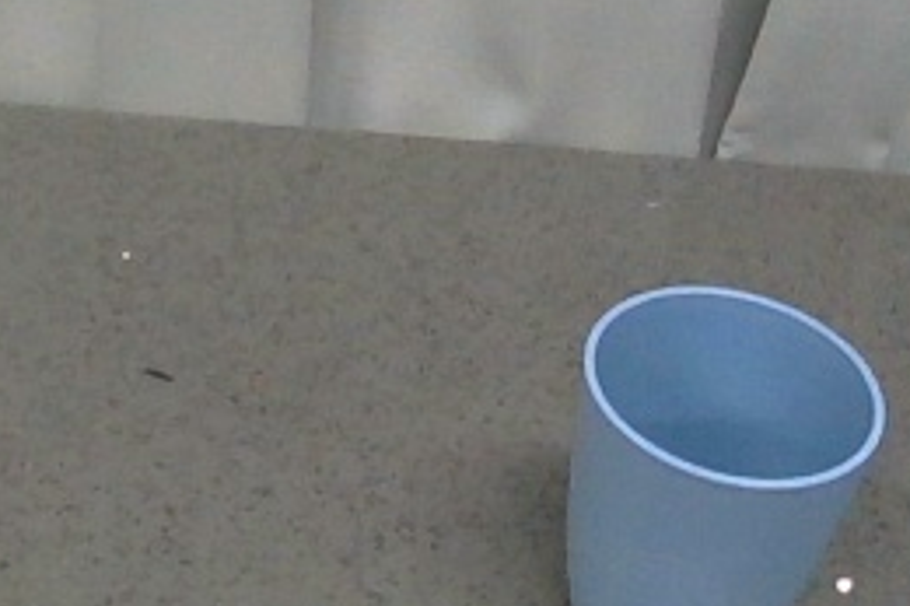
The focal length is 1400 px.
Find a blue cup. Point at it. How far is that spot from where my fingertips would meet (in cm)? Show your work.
Where the fingertips would meet: at (468, 497), depth ~ 10.2 cm
Blue cup: at (733, 411), depth ~ 41.7 cm
Ahead = object depth - fingertip depth = 41.7 - 10.2 = 31.5 cm
Right of the fingertips ~ 10.7 cm
Down from the fingertips ~ 4.1 cm
Distance = sqrt(ahead**2 + right**2 + down**2) = sqrt(31.5**2 + 10.7**2 + 4.1**2) = 33.5 cm
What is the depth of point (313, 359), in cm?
52.8
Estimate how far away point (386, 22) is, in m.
0.644
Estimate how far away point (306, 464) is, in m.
0.481
